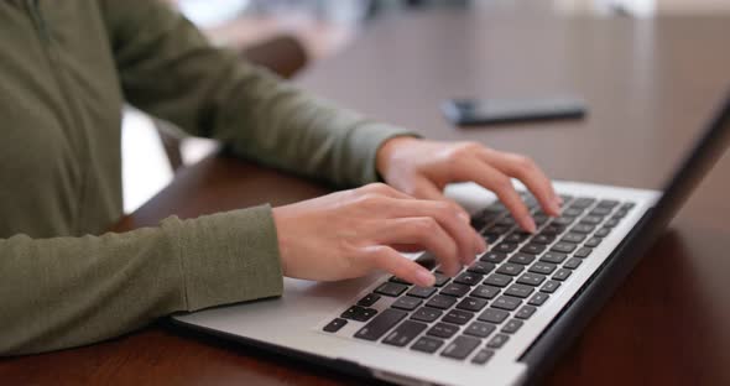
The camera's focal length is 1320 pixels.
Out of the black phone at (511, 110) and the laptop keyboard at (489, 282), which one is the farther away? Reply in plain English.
Ranking the black phone at (511, 110) and the laptop keyboard at (489, 282) by depth, the farther comes out as the black phone.
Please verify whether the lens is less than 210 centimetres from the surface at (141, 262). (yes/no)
yes
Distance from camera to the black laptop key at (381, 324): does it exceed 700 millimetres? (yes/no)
yes
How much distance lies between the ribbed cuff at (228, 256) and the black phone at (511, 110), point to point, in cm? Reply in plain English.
Going straight from the ribbed cuff at (228, 256) to the black phone at (511, 110) covers 52.9 centimetres.
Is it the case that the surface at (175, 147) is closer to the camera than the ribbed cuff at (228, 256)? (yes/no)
no
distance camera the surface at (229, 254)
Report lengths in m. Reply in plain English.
Looking through the camera, the surface at (229, 254) is about 0.948 metres away.
